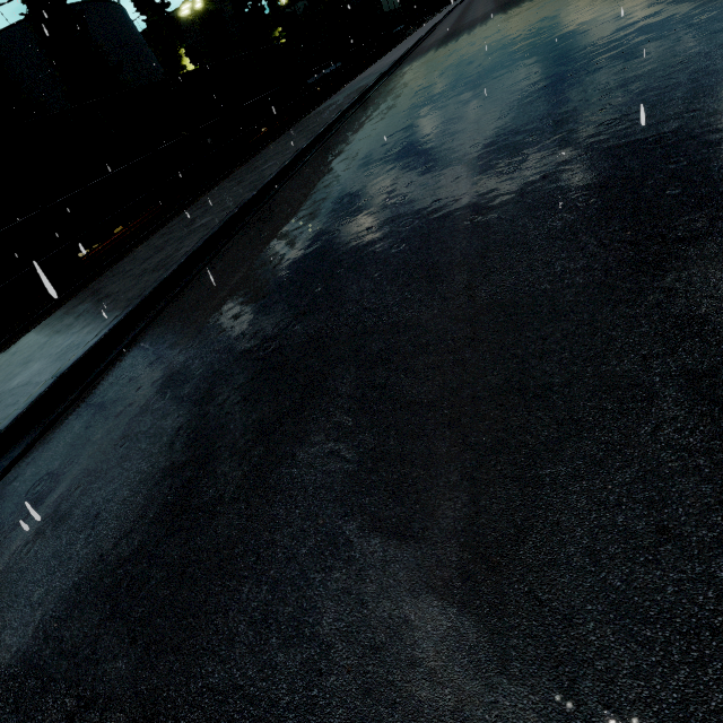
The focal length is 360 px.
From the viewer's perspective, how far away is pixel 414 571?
1661mm

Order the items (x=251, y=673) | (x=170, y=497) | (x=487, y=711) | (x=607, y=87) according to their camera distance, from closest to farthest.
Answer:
(x=487, y=711), (x=251, y=673), (x=170, y=497), (x=607, y=87)

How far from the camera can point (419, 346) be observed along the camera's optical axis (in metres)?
2.78

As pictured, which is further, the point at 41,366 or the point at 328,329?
the point at 41,366

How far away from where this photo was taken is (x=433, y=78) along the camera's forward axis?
1316cm

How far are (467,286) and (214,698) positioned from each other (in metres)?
3.03

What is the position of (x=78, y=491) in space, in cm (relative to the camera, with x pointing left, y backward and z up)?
(263, -336, -121)

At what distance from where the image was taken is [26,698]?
6.71ft

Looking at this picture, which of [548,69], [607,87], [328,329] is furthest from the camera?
[548,69]

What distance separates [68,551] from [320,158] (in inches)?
446

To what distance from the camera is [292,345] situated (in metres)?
3.63

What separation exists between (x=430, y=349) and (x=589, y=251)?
141cm

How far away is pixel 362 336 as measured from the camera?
3.21 metres

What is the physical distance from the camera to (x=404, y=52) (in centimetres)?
2872

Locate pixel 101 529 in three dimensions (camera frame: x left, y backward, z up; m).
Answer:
(2.04, -2.83, -1.32)

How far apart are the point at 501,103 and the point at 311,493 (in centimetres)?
784

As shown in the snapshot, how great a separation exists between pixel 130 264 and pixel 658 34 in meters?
12.4

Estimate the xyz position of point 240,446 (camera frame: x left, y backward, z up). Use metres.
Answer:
(0.95, -2.83, -0.67)

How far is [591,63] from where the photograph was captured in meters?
6.14

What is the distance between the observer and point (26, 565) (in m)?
2.91

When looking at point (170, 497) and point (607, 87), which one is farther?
point (607, 87)

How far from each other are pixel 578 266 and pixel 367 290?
74.5 inches

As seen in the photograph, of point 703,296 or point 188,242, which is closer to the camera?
point 703,296
